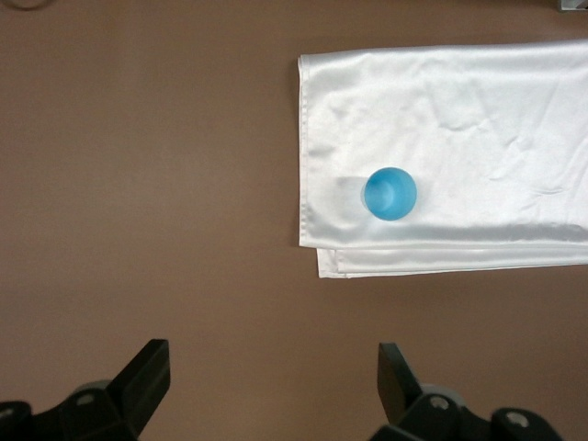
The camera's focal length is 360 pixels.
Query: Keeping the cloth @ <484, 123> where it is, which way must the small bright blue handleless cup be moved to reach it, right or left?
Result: right
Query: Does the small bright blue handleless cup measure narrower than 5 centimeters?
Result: no
